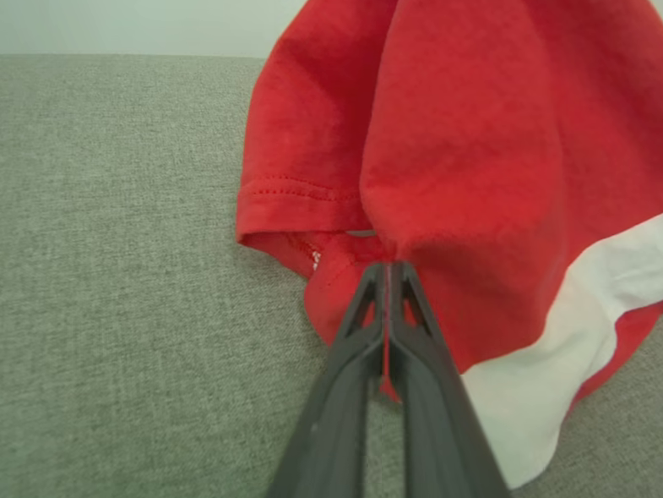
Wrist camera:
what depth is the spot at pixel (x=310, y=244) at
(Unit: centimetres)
Looks like 15 centimetres.
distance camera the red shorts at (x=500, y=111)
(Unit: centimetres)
Approximately 12 centimetres.
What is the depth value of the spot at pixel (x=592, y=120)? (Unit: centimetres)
13 centimetres from the camera.
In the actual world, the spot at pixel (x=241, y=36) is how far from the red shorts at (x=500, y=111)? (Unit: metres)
approx 0.43 metres
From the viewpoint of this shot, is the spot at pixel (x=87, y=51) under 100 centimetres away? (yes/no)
Yes.
